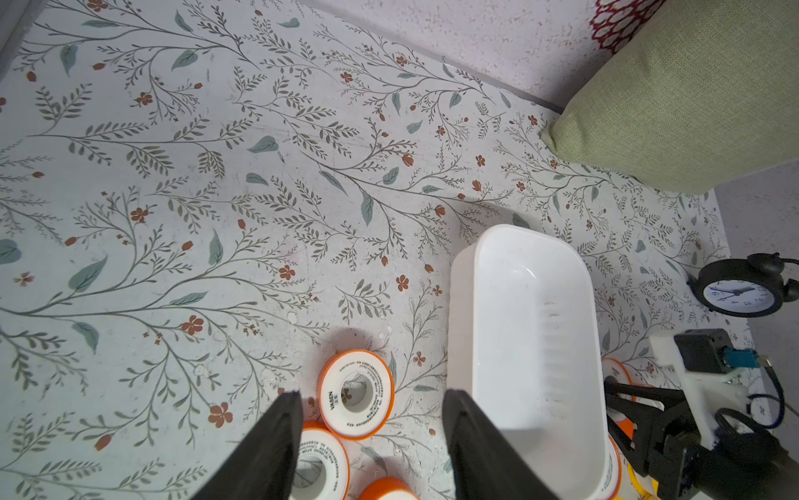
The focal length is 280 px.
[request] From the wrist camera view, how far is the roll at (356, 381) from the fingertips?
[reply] 19.9 cm
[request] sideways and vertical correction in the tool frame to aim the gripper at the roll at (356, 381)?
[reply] left 2.4 cm; down 14.9 cm
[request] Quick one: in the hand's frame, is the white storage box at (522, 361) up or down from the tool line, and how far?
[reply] down 17.7 cm
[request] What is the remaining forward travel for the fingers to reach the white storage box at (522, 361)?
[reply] 17.8 cm
